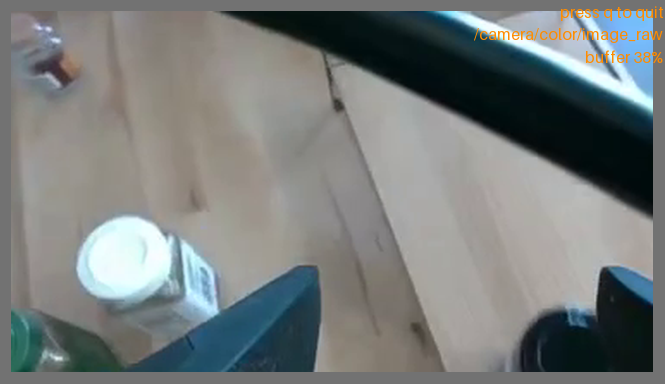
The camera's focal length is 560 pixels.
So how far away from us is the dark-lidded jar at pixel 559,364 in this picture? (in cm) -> 21.2
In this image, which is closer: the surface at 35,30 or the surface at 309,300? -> surface at 309,300
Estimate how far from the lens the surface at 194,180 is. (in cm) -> 44.6
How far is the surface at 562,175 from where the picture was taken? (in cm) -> 35.9
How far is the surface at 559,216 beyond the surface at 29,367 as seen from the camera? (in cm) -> 5.2
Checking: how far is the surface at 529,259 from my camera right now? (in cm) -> 33.8
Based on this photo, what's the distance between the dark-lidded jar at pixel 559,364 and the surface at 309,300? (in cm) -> 15.8
